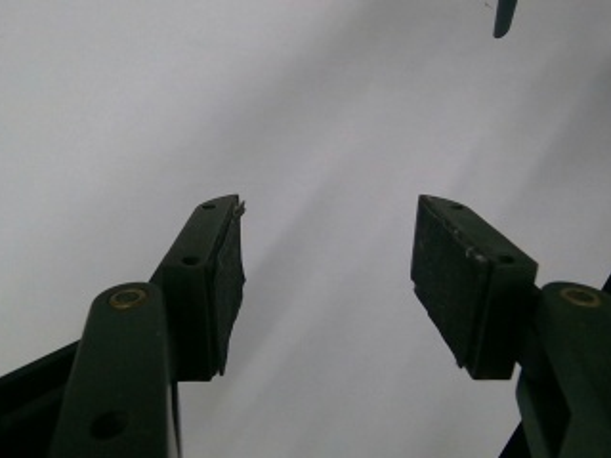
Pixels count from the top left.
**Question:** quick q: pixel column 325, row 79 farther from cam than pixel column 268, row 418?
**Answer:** yes

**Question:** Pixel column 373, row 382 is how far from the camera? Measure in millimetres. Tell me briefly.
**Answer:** Somewhere near 179 millimeters.

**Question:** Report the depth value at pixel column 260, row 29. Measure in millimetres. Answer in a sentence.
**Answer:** It's about 207 millimeters away.

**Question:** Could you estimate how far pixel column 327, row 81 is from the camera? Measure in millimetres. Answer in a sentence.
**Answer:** It's 204 millimeters away.

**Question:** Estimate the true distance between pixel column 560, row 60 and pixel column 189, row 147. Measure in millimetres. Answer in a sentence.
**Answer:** That's roughly 192 millimeters.

